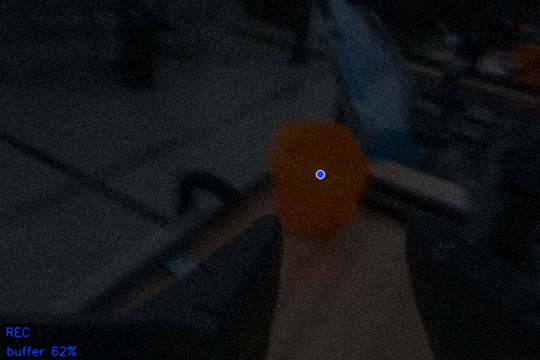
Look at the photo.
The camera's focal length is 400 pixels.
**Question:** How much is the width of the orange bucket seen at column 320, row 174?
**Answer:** 12.4 centimetres

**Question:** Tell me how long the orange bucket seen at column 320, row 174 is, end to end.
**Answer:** 17.5 centimetres

